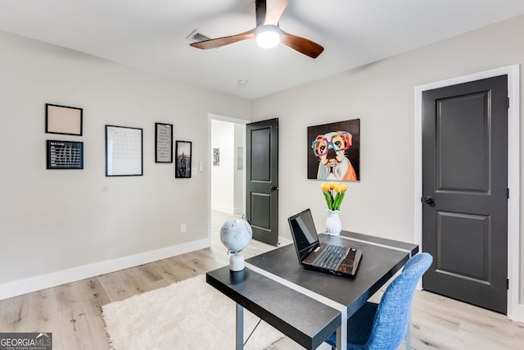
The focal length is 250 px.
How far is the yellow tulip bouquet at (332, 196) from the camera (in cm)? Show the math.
Edge pixels: (334, 181), (334, 211)
Physical span ≈ 21.5 cm
Span in the image = 211 − 181 = 30 px
Distance from the camera = focal length × physical span / span in the image = 250 × 21.5 / 30 = 179.2 cm
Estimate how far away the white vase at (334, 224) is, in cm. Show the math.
Edge pixels: (333, 210), (333, 235)
Physical span ≈ 18.8 cm
Span in the image = 235 − 210 = 25 px
Distance from the camera = focal length × physical span / span in the image = 250 × 18.8 / 25 = 188.0 cm
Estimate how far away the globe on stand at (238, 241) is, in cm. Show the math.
Edge pixels: (236, 217), (236, 272)
Physical span ≈ 25.5 cm
Span in the image = 272 − 217 = 55 px
Distance from the camera = focal length × physical span / span in the image = 250 × 25.5 / 55 = 115.9 cm
